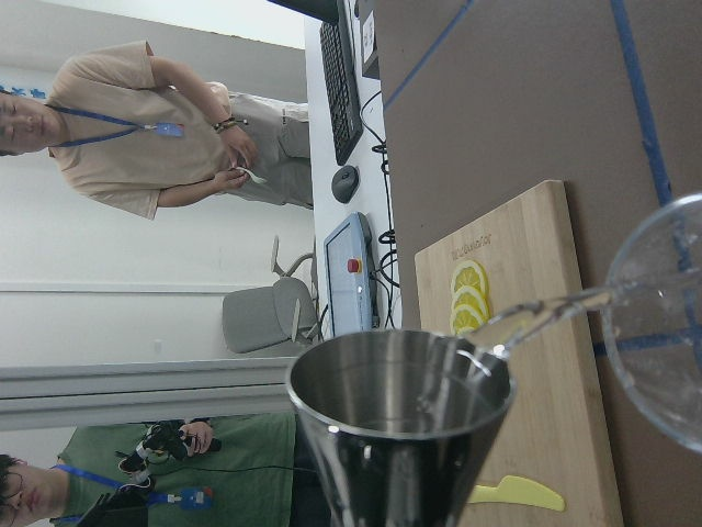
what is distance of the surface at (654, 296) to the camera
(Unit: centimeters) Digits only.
14.8
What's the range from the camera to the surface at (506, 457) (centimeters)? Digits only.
46.3
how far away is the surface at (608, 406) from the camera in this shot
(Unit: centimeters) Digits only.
38.0
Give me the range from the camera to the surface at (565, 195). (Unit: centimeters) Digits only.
42.2
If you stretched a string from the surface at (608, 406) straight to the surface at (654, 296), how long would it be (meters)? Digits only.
0.272
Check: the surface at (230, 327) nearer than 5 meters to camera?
Yep.
